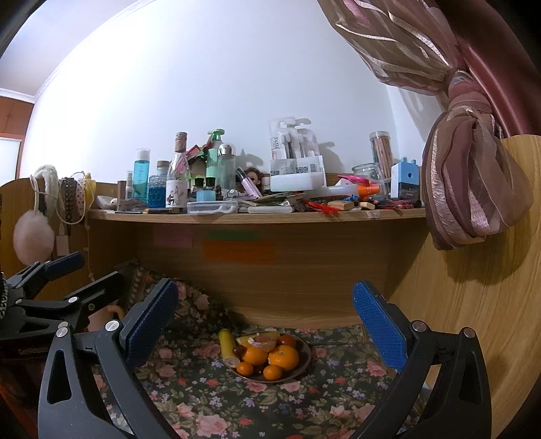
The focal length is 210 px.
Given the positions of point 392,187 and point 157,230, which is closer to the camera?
point 392,187

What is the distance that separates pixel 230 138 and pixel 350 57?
47.6 centimetres

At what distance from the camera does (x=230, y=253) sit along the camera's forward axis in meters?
0.565

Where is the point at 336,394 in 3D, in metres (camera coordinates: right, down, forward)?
(0.135, 0.322, 0.279)

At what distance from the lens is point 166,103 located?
22.46 inches

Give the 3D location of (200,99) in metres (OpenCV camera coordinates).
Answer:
(-0.203, -0.394, 0.552)

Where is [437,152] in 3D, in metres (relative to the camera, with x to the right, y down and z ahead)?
(0.166, -0.069, 0.142)

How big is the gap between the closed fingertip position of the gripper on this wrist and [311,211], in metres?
0.219

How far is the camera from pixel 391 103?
462 mm

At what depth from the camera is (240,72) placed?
52.5cm

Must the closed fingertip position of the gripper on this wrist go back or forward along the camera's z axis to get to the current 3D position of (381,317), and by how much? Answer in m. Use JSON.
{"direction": "back", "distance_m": 0.059}

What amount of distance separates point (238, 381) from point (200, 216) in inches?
13.32

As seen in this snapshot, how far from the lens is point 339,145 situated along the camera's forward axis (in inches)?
20.01

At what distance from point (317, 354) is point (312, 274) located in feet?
0.695

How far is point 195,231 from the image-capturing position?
0.575 m

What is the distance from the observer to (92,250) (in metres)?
0.411

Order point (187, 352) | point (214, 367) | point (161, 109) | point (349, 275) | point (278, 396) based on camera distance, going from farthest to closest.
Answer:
1. point (161, 109)
2. point (349, 275)
3. point (187, 352)
4. point (214, 367)
5. point (278, 396)

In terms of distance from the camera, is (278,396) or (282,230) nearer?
(278,396)

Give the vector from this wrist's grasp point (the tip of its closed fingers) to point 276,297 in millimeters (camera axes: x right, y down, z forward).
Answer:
(30, 167, 425)

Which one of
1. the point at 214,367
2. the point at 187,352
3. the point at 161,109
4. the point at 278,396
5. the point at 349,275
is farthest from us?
the point at 161,109

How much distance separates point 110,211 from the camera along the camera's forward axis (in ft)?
1.254

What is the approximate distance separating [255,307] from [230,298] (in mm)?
78

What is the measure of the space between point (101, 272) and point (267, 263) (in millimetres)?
476

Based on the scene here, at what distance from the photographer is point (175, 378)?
31.6 centimetres

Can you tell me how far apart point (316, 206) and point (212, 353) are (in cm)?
41.4

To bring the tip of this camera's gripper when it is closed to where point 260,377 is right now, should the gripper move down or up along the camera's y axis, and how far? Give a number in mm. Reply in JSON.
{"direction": "down", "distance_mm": 272}

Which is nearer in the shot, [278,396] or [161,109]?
[278,396]
